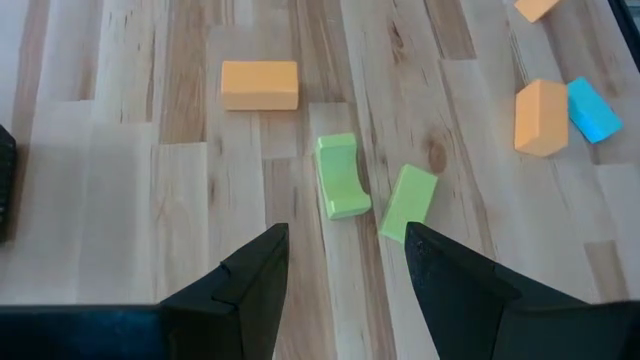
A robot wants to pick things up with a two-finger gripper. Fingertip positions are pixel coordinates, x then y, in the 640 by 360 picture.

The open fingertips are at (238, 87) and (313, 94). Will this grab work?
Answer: No

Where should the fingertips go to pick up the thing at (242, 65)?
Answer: [[225, 130], [235, 57]]

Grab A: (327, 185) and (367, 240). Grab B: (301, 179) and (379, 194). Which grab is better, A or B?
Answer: B

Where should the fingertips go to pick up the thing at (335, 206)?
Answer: [[307, 185], [368, 176]]

